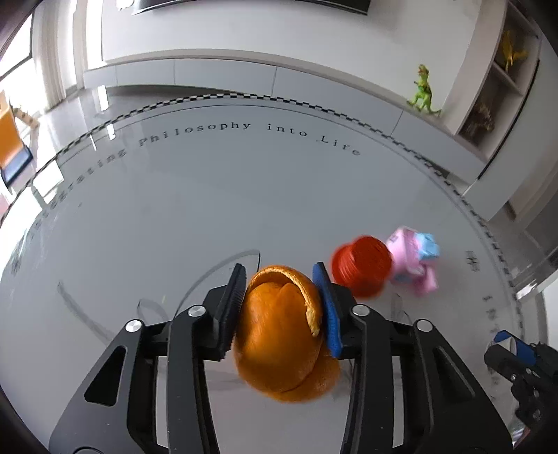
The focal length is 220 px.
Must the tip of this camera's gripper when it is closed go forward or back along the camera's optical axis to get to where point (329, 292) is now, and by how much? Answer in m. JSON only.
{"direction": "back", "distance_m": 0.043}

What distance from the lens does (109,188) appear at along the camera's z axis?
0.163 m

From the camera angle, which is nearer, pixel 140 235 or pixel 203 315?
pixel 203 315

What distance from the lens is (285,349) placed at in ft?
0.235

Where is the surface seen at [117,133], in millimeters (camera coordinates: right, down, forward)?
(-231, -126, 219)

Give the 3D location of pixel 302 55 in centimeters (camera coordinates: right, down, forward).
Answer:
(13.0, -96.2, 95.4)

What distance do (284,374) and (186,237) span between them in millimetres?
118

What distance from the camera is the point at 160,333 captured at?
0.067 meters

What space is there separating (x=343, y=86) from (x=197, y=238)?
0.984 meters

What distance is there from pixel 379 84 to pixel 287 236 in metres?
1.254

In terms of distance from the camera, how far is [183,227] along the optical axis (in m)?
0.155

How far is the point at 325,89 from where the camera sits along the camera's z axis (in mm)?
851

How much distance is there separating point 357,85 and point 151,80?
4.084 feet

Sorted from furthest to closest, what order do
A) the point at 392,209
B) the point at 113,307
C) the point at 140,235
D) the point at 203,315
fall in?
the point at 392,209, the point at 140,235, the point at 113,307, the point at 203,315

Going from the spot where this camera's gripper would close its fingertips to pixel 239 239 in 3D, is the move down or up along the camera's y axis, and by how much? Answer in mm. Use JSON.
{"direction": "up", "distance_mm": 23}

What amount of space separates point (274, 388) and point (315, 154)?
0.767 ft

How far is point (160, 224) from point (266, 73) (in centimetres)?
101.3

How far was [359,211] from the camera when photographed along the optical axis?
0.199 meters

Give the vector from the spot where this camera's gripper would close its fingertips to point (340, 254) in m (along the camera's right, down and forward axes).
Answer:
(0.040, -0.014, 0.007)

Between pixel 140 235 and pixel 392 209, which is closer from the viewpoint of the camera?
pixel 140 235

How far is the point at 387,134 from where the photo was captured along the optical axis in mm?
917

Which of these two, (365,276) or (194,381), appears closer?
(194,381)

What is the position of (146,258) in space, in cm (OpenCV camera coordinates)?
(-9.6, 2.6, 13.2)

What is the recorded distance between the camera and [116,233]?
137mm

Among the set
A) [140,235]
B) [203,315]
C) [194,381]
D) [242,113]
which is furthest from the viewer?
[242,113]

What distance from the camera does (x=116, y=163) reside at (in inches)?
7.27

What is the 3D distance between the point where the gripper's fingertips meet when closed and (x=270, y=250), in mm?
31
